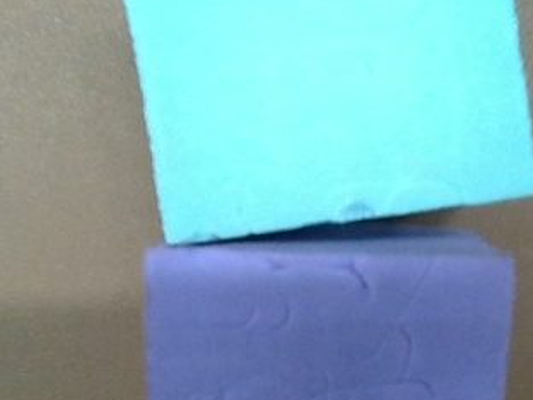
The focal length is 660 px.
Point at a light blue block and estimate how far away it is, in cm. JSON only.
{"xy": [323, 19], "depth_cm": 10.4}
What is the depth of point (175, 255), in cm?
10.8
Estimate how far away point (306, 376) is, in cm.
11.1
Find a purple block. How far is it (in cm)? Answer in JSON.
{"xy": [327, 364], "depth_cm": 11.0}
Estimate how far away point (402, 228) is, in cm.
14.0
